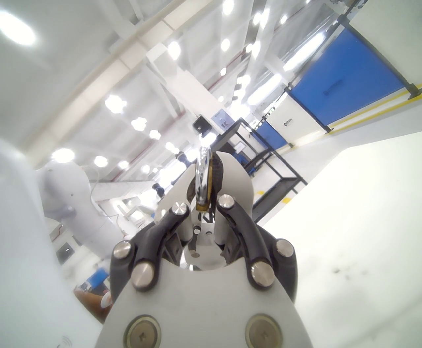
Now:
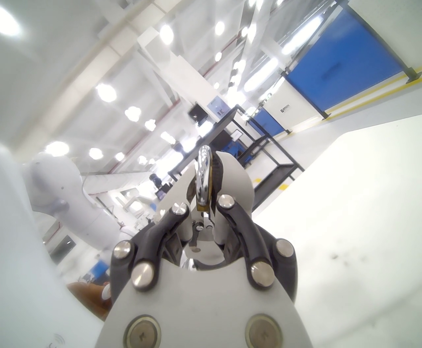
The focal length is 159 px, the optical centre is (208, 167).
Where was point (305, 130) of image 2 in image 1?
[308, 144]
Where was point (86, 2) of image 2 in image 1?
[99, 18]
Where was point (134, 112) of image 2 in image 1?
[140, 122]
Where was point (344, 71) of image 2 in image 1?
[346, 87]
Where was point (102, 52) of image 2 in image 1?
[112, 65]
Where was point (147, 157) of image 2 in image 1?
[151, 166]
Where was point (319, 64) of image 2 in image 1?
[321, 80]
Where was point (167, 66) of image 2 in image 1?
[174, 80]
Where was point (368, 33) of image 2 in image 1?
[369, 51]
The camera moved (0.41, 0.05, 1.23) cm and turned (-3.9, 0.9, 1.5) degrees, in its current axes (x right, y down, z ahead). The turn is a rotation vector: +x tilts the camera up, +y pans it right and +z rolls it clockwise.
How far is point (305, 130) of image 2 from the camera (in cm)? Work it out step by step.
In image 1: (308, 144)
Lens distortion: small
Corrected for the turn = (308, 144) rotated by (3.9, -0.9, -1.5) degrees = (305, 131)
Parallax in y = 131 - 130 = 1 px, too small to triangulate
Estimated depth ≈ 313.6 cm
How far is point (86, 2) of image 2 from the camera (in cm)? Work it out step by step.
In image 1: (99, 18)
Lens distortion: too large to triangulate
Estimated depth ≈ 209.0 cm
